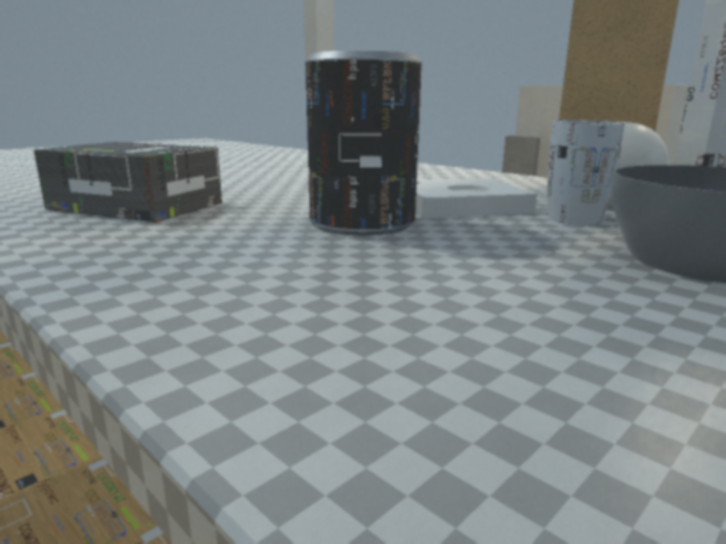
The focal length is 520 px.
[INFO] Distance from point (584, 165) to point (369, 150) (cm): 14.9 centimetres
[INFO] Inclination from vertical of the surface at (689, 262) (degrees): 30°
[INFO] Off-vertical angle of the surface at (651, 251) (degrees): 29°
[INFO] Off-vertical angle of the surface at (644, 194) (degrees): 6°
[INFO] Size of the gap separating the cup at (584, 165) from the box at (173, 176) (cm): 25.4 centimetres
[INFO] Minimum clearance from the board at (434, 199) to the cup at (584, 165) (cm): 1.0 centimetres
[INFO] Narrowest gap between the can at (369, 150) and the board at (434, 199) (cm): 1.2 centimetres
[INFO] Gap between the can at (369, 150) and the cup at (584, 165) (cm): 9.7 centimetres
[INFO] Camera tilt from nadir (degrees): 71°
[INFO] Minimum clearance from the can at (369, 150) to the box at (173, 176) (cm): 9.7 centimetres
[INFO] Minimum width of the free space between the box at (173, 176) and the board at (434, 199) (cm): 14.6 centimetres
